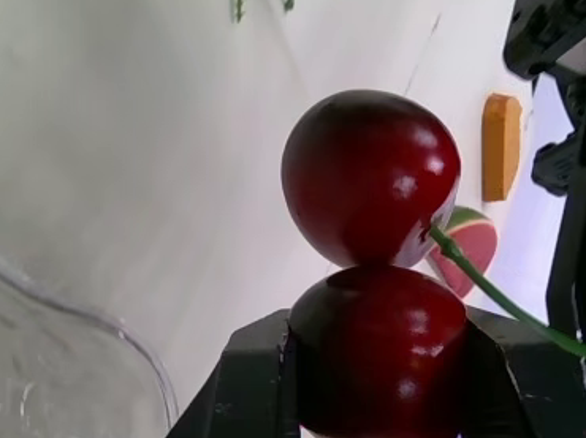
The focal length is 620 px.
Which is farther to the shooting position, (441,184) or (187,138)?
(187,138)

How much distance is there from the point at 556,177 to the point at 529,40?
60mm

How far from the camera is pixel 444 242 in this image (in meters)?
0.107

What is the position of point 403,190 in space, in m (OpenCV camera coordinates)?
(0.017, -0.004, 0.094)

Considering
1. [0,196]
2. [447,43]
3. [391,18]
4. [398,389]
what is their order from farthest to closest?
[447,43]
[391,18]
[0,196]
[398,389]

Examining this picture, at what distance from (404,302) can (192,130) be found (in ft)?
0.603

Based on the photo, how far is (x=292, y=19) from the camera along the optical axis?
0.308m

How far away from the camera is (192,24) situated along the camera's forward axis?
0.249m

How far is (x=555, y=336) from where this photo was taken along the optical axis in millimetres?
95

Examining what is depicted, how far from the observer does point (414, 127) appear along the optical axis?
94 millimetres

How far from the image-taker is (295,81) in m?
0.318

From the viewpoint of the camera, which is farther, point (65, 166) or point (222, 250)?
point (222, 250)

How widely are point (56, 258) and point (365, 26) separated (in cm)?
24.3

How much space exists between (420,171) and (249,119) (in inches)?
7.93

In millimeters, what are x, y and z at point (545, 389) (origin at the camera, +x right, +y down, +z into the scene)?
(28, 19, 67)

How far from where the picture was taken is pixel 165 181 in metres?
0.245

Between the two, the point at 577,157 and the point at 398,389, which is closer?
the point at 398,389

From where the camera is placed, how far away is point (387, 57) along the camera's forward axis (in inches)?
16.07

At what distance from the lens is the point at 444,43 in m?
0.498

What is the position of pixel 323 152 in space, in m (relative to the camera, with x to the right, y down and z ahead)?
(0.005, -0.010, 0.096)

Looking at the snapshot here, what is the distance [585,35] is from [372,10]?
293 millimetres

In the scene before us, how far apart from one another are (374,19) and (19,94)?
25.1cm

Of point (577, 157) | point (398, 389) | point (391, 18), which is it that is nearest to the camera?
point (398, 389)
